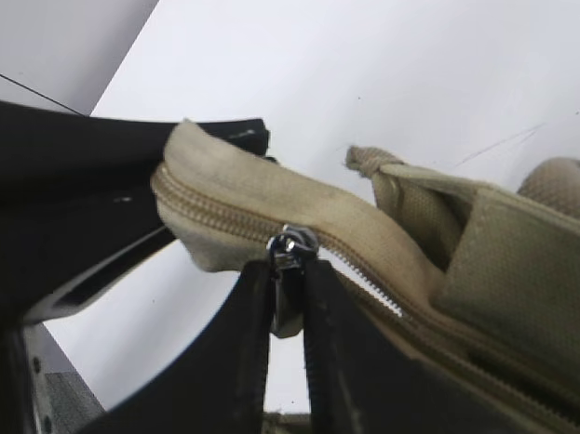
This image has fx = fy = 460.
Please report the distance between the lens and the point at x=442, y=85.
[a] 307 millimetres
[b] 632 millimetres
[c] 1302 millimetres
a

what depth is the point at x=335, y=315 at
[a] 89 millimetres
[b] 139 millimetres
a

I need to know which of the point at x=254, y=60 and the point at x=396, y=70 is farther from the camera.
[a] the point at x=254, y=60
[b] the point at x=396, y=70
a

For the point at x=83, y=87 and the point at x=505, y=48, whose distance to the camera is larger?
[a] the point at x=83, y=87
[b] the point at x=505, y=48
a

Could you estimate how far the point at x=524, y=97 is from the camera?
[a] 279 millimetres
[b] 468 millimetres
a

